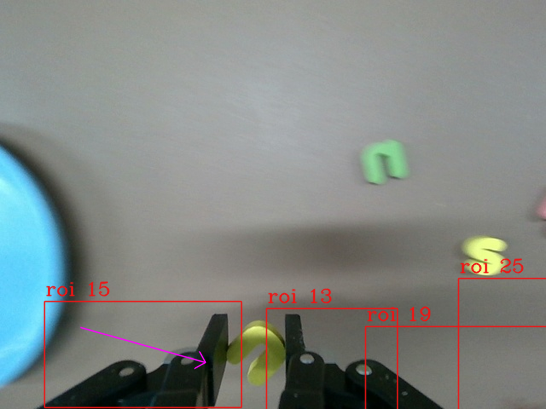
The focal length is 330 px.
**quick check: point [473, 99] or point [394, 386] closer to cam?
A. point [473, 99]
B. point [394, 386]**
B.

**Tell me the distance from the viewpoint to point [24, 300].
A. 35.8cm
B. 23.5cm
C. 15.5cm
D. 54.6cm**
B.

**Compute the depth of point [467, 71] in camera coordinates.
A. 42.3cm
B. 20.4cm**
B.

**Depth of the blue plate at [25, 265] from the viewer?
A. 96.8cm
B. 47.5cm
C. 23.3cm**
C.

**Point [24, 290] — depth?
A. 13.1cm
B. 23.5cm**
B.

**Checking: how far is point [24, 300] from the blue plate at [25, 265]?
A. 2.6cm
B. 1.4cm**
A.

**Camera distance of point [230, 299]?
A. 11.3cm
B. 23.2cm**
B.

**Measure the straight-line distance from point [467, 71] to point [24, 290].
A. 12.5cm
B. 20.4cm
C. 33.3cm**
C.

